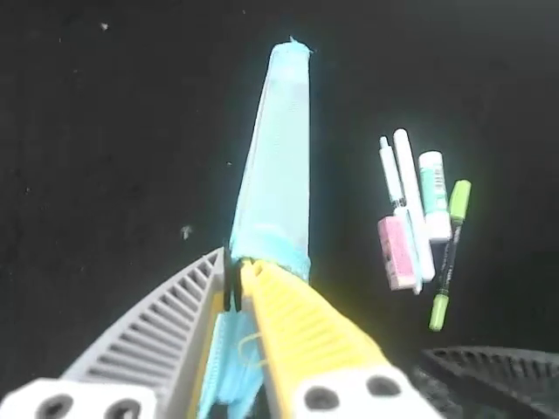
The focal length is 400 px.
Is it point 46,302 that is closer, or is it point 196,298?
point 196,298

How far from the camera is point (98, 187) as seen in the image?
0.34 meters

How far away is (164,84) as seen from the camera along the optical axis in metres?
0.38

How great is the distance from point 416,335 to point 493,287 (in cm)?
8.8

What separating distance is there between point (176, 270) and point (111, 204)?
7.9cm

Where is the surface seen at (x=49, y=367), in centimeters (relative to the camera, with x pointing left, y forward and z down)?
(15.6, 28.2, 11.7)

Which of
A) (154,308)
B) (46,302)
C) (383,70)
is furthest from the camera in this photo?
(383,70)

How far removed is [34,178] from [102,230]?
0.244 feet

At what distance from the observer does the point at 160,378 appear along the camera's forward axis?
0.08 metres

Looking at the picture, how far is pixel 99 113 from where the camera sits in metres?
0.36

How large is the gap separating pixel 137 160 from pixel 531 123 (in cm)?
40.2

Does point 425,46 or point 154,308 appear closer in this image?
point 154,308

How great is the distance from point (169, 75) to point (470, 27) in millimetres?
346

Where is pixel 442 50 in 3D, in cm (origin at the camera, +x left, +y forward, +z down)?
(-19.1, 44.2, -17.0)

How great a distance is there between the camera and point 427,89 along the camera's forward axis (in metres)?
0.42

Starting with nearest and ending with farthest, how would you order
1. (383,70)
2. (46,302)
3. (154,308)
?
(154,308)
(46,302)
(383,70)

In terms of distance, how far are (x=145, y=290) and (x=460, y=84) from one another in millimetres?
378

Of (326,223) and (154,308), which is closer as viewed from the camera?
(154,308)

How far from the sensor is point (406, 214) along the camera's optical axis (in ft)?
1.12

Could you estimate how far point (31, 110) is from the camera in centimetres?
35.6

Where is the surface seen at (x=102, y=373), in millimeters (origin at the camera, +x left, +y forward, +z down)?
(34, 82, 35)

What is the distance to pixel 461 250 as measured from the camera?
0.36 meters

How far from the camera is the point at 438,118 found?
1.339 ft
